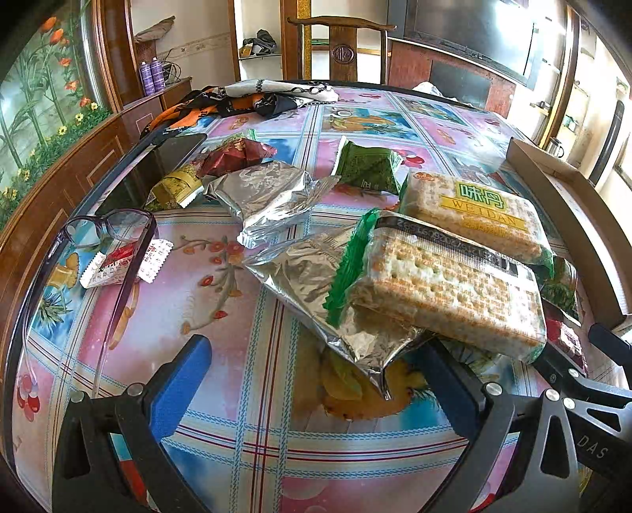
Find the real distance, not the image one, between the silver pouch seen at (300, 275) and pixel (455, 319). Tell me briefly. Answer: Roughly 0.072 m.
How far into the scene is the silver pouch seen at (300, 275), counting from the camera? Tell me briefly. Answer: Roughly 0.115 m from the viewpoint.
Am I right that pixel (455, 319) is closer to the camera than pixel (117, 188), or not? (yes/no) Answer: yes
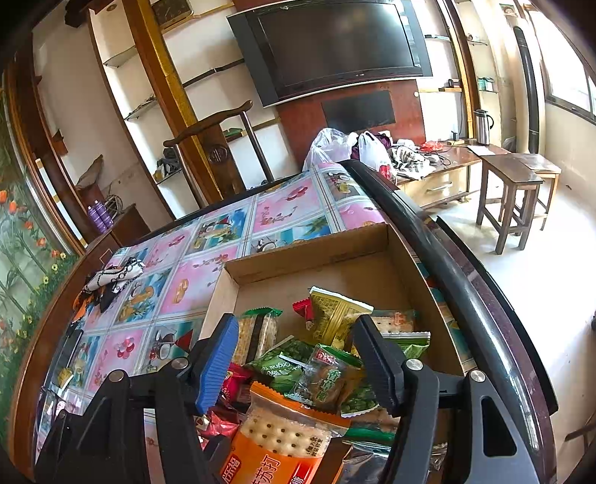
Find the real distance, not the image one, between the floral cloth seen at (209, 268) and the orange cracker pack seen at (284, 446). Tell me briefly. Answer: Roughly 0.304 m.
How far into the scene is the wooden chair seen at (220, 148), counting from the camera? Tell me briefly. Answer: Roughly 0.991 m from the viewpoint.
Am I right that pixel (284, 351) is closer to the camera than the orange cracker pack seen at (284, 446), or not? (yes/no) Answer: no
